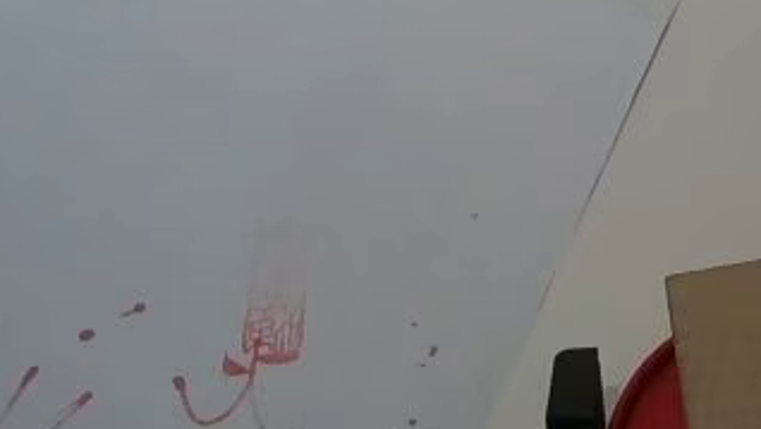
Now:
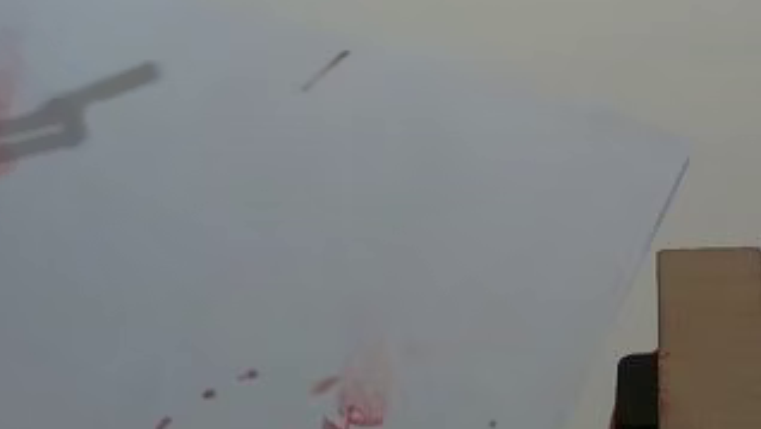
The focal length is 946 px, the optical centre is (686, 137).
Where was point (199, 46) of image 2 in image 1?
out of view
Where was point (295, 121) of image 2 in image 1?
[189, 10]
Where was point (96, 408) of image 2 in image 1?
out of view
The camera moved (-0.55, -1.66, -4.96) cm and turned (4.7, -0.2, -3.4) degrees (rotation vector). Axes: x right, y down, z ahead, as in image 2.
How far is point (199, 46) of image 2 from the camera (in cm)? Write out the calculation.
In image 1: out of view, so can't triangulate
Depth by eye ≈ 33.4 cm
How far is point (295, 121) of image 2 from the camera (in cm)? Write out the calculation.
In image 1: (189, 10)
Lens distortion: small
Without the rotation = (189, 10) rotated by (-4.7, 0.2, 3.4) degrees = (204, 60)
Shift in x = 204 − 295 = -91 px
Pixels from centre = 204 − 686 = -482 px
Depth = (focal length × move right − pixels from centre × move ahead) ÷ shift = (946 × (-0.55) − (-482) × (-4.96)) ÷ (-91) = (-520.3 − 2390.72) ÷ (-91) = -2911.02 ÷ (-91) = 32.0 cm
